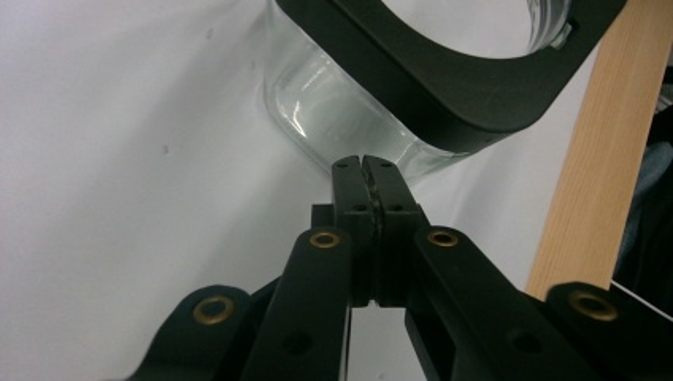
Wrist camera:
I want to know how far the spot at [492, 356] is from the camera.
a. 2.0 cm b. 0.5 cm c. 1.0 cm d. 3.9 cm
d
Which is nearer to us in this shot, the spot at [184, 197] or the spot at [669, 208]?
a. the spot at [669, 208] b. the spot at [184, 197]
b
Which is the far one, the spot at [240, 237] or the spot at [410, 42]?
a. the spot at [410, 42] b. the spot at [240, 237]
b
